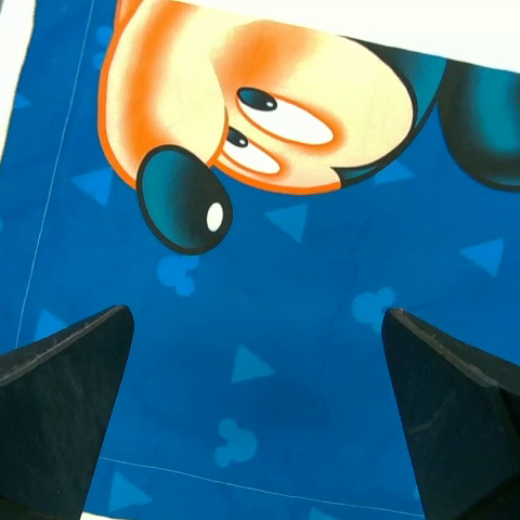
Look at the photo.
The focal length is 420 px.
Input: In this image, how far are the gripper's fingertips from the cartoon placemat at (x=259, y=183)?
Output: 7.9 in.
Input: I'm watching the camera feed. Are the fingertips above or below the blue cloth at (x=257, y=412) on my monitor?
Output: Above.
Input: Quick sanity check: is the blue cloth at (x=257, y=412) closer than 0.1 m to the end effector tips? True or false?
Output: False.
